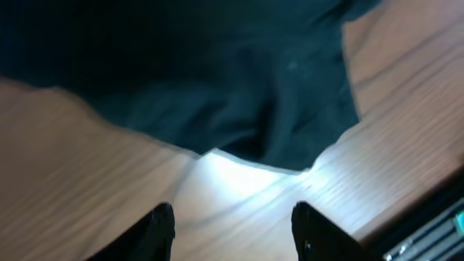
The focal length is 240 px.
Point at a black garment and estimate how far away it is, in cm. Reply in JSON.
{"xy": [212, 73], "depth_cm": 17.3}
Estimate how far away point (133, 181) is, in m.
0.188
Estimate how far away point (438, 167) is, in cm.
23.5
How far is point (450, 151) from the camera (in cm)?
23.2
